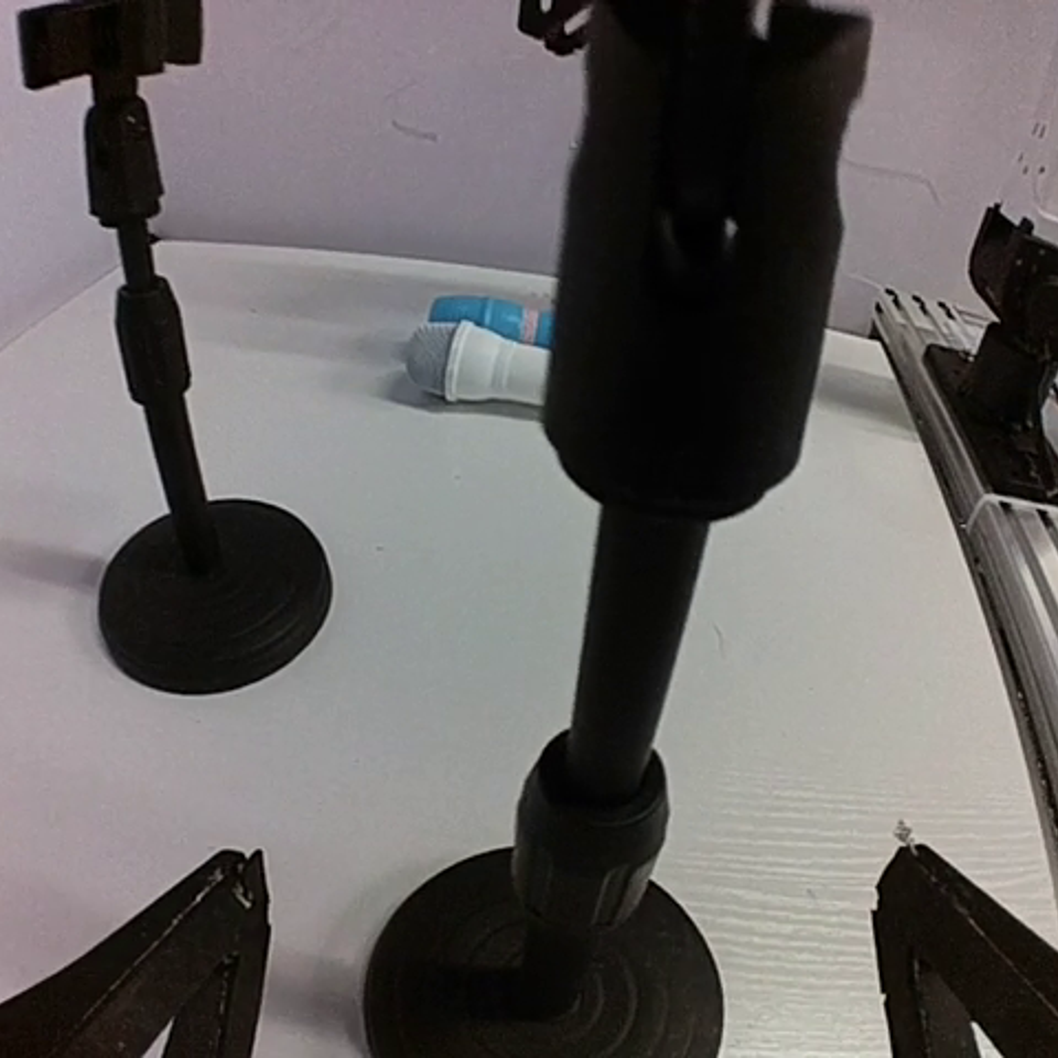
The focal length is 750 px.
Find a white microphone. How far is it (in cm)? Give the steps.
Location: (459, 362)
Endpoints: (475, 399), (478, 326)
Apparent size = √((478 - 475)² + (399 - 326)²) = 73 px
Real size ≈ 4.3 cm
Depth = focal length × real size / apparent size = 750 × 4.3 / 73 = 44.2 cm
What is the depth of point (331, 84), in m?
0.579
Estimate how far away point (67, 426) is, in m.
0.400
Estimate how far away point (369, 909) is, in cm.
21.8
